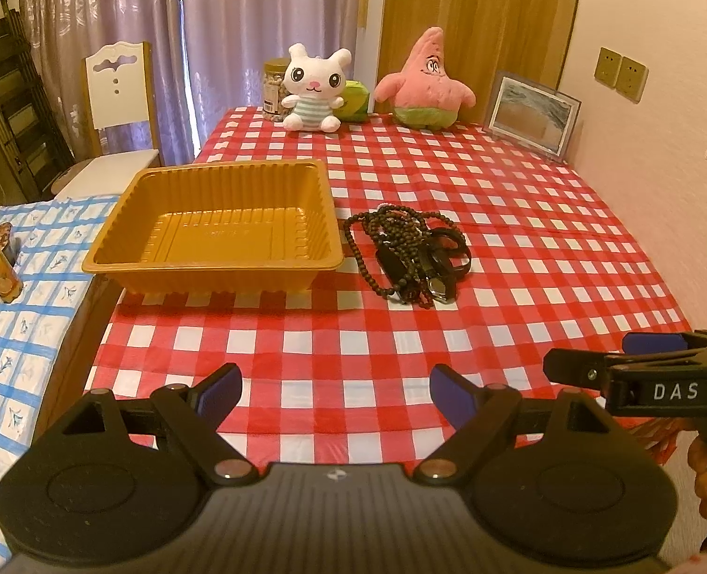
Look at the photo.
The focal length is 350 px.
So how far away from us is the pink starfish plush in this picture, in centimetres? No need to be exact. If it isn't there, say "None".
65 centimeters.

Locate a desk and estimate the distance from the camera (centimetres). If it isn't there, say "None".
column 509, row 230, 50 centimeters

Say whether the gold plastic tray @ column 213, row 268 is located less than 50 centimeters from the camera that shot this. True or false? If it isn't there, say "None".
True.

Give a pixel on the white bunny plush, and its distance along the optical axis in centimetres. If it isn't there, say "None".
column 311, row 92, 61 centimeters

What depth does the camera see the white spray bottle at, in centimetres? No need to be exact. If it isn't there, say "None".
None

